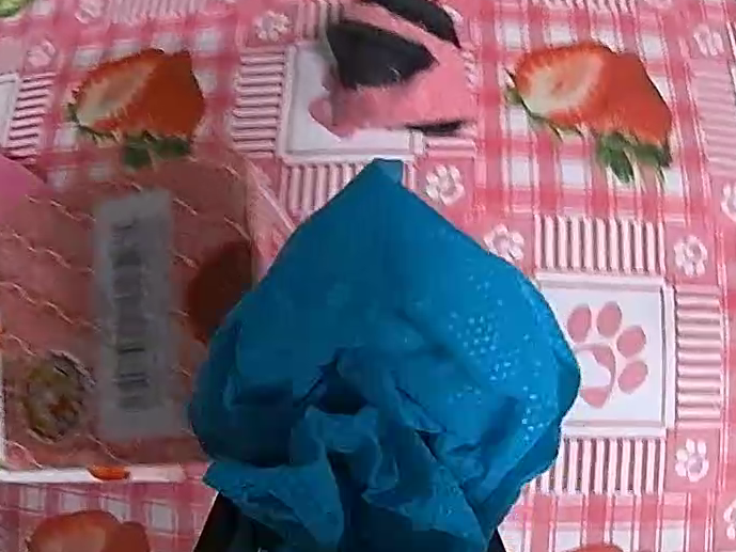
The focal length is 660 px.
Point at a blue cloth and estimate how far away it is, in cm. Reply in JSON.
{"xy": [382, 396], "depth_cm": 10.0}
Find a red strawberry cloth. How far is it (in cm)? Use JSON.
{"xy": [667, 145], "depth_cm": 29.4}
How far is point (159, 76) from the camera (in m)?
0.33
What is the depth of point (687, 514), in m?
0.27
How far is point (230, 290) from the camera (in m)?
0.15
